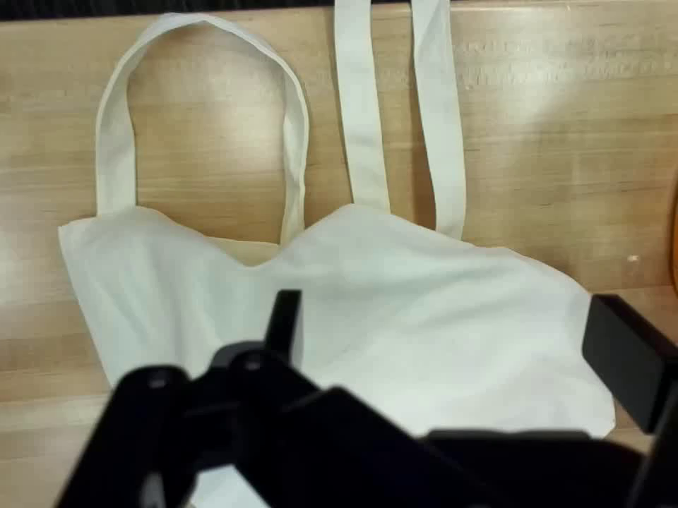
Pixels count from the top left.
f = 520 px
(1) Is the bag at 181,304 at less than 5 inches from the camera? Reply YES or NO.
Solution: NO
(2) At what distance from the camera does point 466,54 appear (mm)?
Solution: Its depth is about 334 millimeters.
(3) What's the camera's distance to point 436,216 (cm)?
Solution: Roughly 36.8 centimeters.
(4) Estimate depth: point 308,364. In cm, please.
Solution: Somewhere near 31.3 centimeters.
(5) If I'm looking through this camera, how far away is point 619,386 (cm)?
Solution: Depth: 14.0 centimeters.
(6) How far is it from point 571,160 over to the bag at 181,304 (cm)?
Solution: Looks like 27.8 centimeters.
